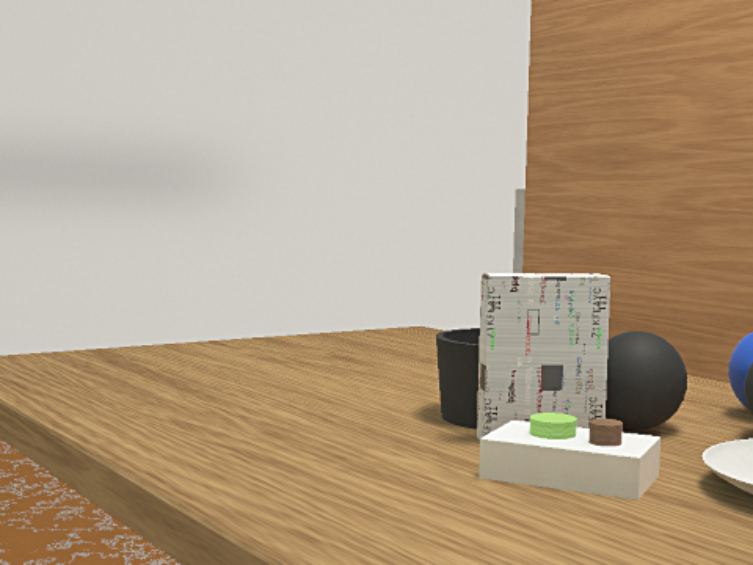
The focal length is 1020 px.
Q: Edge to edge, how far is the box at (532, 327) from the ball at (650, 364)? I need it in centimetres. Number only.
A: 0.6
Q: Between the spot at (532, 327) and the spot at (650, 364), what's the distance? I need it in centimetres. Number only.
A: 8.6
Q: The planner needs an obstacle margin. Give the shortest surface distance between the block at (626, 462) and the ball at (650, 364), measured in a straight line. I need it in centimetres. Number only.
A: 8.2
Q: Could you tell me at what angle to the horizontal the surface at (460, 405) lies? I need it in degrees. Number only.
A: 84
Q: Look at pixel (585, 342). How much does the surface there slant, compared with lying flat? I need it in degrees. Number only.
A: 90
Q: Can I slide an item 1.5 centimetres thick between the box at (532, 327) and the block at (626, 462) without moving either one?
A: Yes
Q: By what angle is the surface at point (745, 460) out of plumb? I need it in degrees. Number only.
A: 63
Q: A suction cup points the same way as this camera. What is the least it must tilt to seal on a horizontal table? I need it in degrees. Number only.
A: 85
